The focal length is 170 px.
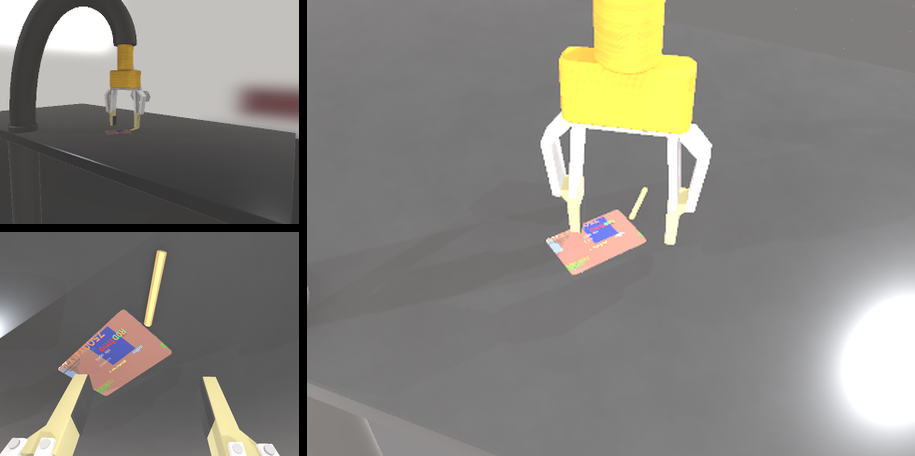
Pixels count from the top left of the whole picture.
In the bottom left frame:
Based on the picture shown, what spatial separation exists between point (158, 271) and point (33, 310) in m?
0.088

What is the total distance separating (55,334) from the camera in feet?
0.425

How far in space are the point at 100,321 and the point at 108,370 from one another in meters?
0.050

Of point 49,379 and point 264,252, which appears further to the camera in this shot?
point 49,379

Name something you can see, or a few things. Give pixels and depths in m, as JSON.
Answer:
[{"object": "card", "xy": [116, 353], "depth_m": 0.141}]

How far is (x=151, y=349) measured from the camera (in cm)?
13.8

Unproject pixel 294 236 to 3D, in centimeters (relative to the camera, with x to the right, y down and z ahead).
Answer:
(7.7, -5.7, 9.2)

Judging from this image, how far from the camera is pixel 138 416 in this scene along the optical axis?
20.2 cm

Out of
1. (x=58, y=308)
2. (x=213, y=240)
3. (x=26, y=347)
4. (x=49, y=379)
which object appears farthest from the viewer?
(x=49, y=379)

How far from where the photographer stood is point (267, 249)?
9.6 cm

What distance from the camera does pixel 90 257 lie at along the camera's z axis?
0.098m

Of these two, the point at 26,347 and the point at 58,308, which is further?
the point at 26,347

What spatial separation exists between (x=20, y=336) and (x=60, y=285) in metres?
0.057

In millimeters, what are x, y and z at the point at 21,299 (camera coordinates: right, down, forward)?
(-83, -29, 112)

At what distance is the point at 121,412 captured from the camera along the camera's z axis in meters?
0.196

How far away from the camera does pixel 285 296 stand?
11.3 centimetres

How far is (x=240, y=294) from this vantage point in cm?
11.2

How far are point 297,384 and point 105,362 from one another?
0.183 metres
